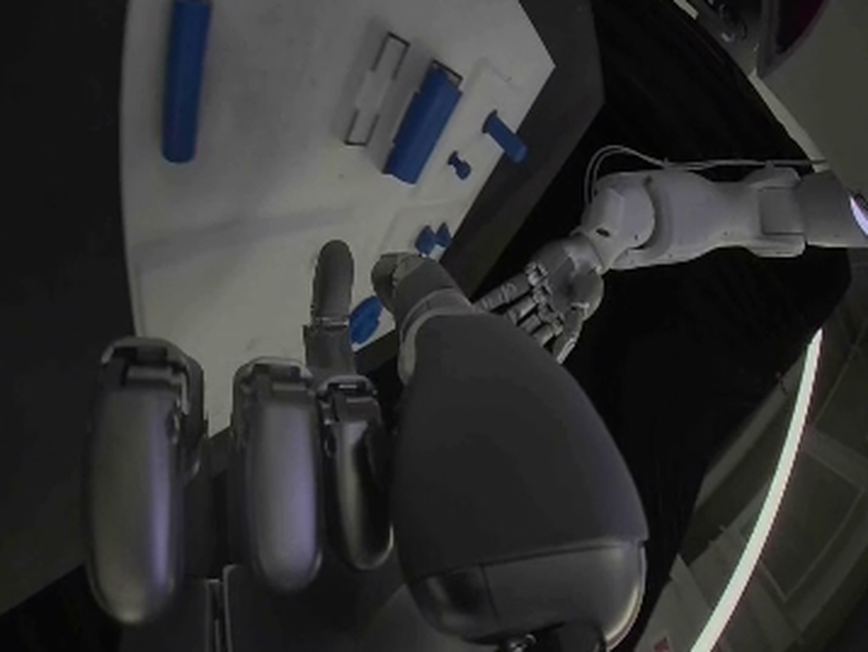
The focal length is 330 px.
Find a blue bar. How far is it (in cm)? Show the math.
Location: (435, 100)
Edges: (396, 178), (450, 72)
Apparent size = √((450 − 396)² + (178 − 72)²) = 119 px
Real size ≈ 6.7 cm
Distance from the camera = focal length × real size ÷ apparent size = 330 × 6.7 ÷ 119 = 18.6 cm
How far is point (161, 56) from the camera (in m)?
0.087
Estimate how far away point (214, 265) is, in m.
0.173
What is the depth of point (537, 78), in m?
0.304
